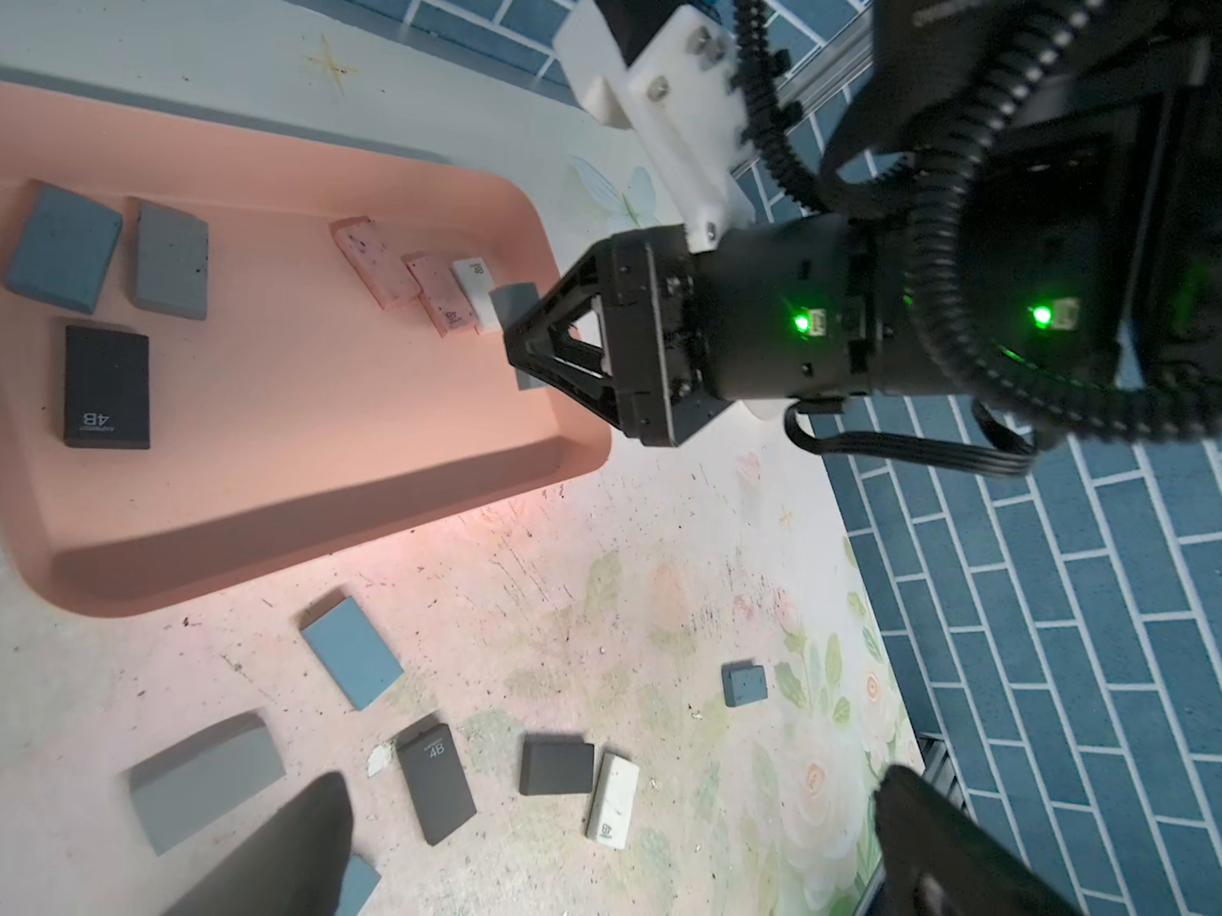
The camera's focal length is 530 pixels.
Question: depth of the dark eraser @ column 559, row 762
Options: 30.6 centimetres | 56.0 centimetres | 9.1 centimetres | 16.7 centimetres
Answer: 30.6 centimetres

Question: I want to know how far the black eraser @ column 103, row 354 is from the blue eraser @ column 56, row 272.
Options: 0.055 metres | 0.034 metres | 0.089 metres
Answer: 0.034 metres

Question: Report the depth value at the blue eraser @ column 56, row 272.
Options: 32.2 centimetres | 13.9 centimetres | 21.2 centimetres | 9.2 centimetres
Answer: 21.2 centimetres

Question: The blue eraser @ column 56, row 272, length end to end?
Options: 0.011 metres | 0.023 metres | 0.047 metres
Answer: 0.047 metres

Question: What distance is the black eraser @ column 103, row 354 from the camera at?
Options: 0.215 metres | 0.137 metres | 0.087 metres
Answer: 0.215 metres

